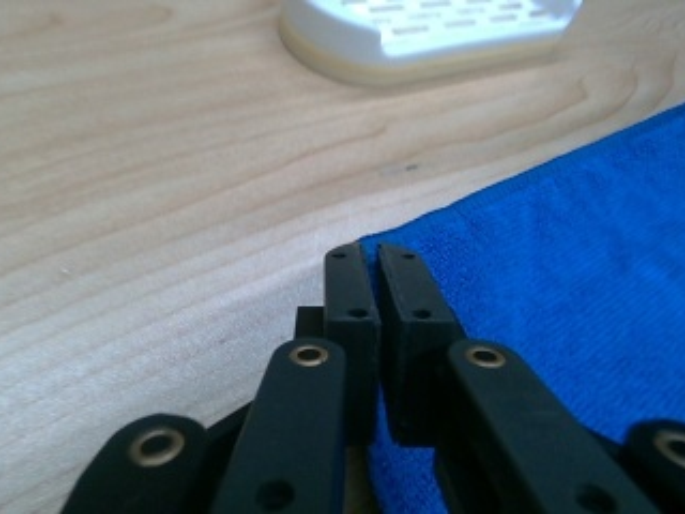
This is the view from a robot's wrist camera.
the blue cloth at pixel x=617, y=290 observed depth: 15.9 centimetres
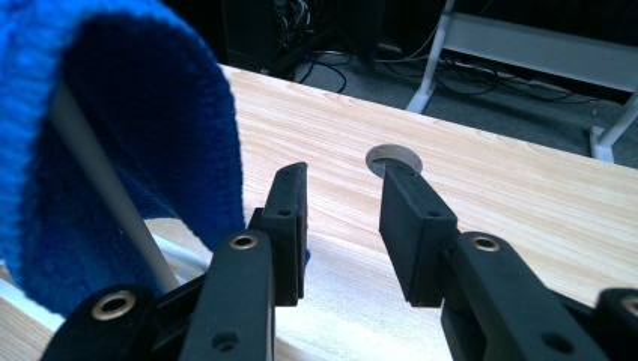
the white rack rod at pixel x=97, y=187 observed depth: 9.7 centimetres
